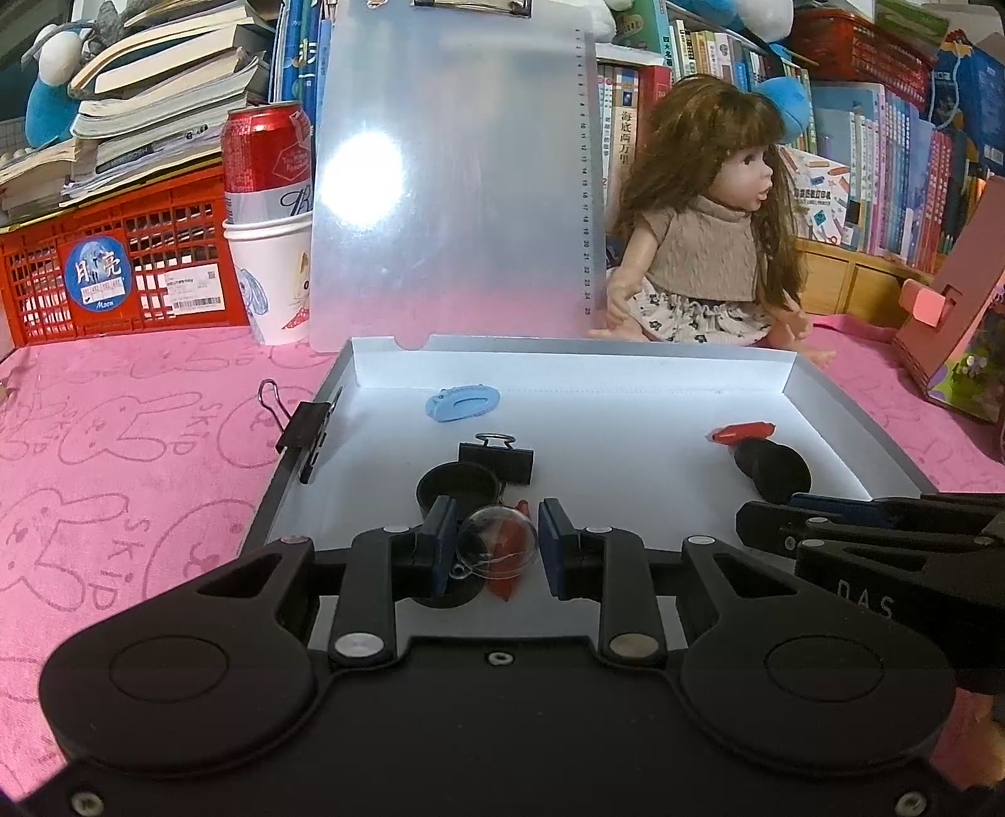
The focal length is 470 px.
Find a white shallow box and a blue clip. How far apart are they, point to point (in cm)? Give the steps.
White shallow box: pixel (615, 421), depth ~ 25.0 cm
Blue clip: pixel (465, 401), depth ~ 24.8 cm
Gap in the image plane ~ 8.2 cm
Depth gap = 25.0 - 24.8 = 0.2 cm
Total distance = sqrt(gap in the image plane**2 + depth gap**2) = sqrt(8.2**2 + 0.2**2) = 8.2 cm
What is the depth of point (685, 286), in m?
0.352
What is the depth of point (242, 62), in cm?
26.1
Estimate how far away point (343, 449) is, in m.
0.218
